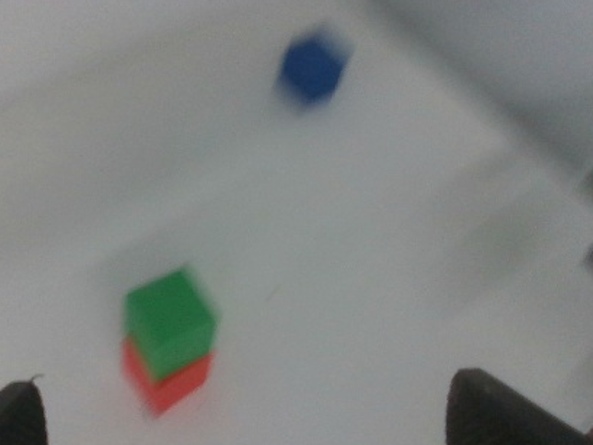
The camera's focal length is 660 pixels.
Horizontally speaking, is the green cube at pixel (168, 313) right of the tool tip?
No.
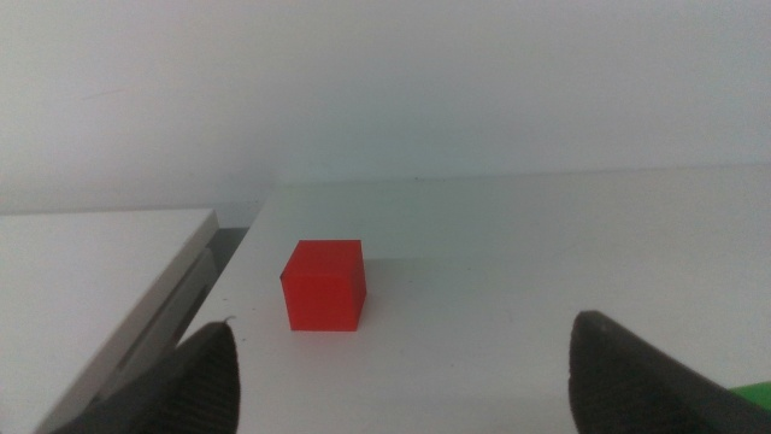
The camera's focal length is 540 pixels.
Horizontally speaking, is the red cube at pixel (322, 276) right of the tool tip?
No.
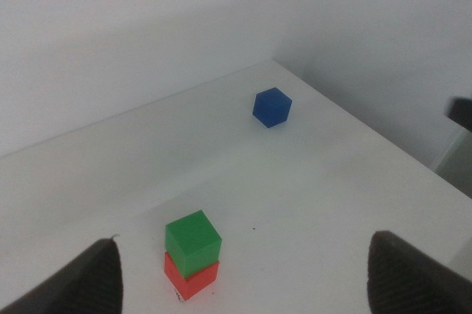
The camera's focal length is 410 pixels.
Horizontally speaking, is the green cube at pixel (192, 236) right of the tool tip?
No.
